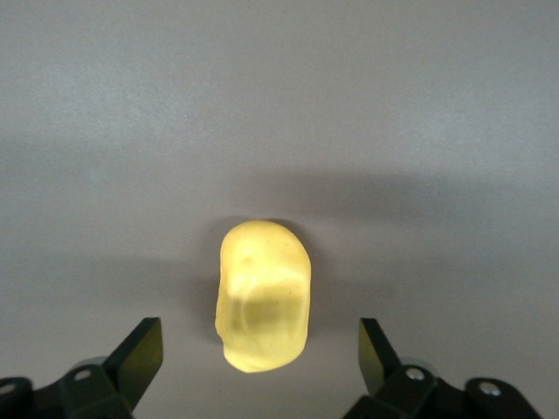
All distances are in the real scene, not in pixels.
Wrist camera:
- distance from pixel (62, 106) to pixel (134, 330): 15.4 cm.
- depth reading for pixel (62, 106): 20.7 cm.
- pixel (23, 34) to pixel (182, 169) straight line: 12.1 cm.
